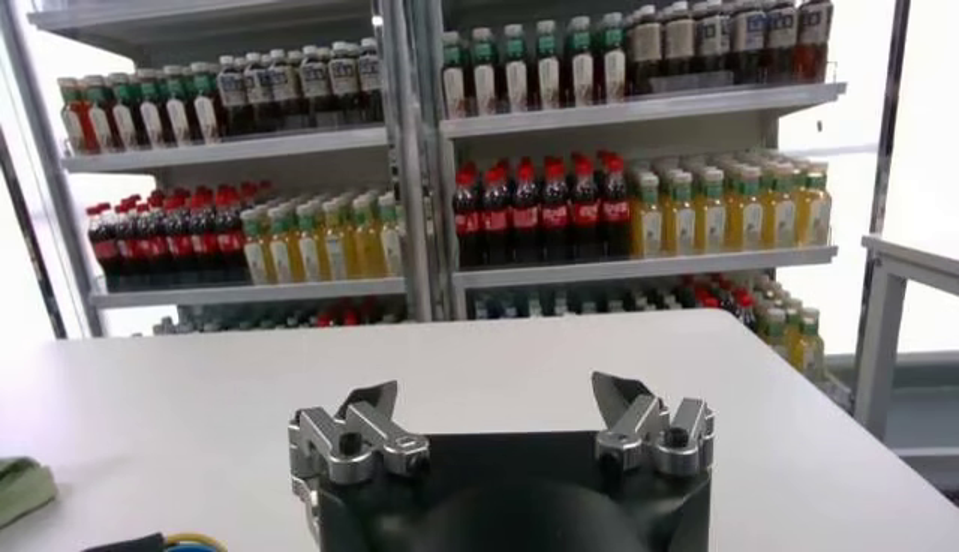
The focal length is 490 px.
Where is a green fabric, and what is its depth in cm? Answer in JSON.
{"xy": [27, 488], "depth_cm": 36.4}
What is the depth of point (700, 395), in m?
0.441
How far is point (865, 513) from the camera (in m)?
0.296
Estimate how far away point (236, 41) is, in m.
1.406
